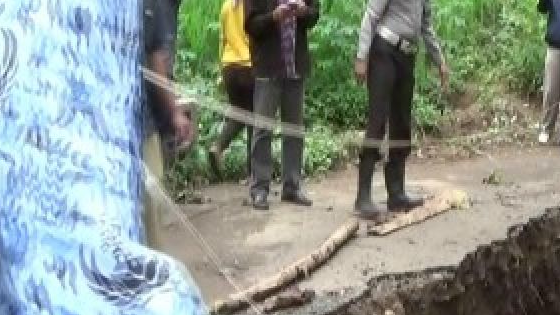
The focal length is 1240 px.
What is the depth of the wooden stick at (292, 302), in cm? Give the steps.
Endpoints: (262, 307), (316, 294)
Real span ≈ 25.9 cm
Apparent span = √((316 − 262)² + (307 − 294)²) = 56 px
Distance = focal length × real span ÷ apparent span = 1240 × 25.9 ÷ 56 = 573.5 cm
